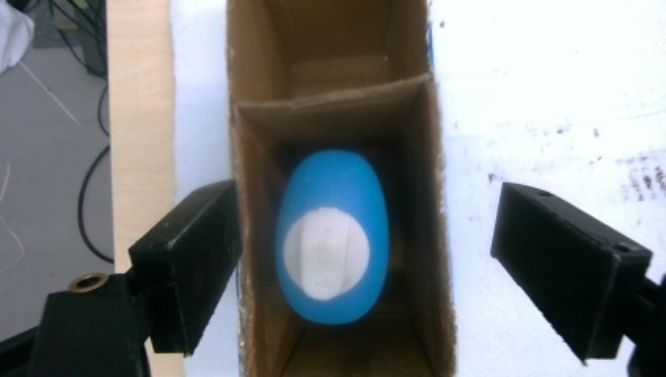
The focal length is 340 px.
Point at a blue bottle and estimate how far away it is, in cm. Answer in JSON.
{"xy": [333, 236], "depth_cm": 12.2}
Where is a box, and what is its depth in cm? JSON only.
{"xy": [435, 236], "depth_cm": 15.9}
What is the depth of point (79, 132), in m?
1.188
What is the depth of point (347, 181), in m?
0.155
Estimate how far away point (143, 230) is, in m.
0.368
